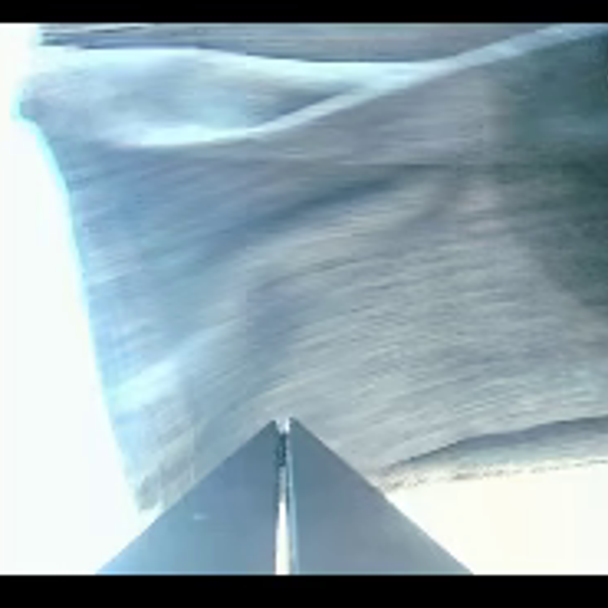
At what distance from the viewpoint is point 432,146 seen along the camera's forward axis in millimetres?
370

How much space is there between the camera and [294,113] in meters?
0.368

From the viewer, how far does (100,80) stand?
13.92 inches

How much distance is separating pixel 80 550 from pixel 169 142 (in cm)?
19.5

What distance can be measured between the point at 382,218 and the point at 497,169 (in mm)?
59

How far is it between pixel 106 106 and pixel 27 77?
36 mm

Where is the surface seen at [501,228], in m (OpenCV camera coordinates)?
(0.090, -0.035, 0.366)

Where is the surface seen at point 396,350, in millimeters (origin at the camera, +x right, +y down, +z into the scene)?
(41, 21, 357)

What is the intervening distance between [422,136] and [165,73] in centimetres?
12.1

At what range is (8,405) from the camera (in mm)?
356

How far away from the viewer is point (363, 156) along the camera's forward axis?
1.208 ft

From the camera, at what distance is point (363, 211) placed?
0.362 metres

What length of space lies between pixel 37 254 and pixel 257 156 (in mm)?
110

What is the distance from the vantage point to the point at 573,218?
0.369 m

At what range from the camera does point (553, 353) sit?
1.204 ft

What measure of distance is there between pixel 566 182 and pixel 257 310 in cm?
15.5

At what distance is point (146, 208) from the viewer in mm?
359

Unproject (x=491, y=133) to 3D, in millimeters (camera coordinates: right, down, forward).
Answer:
(87, -80, 372)
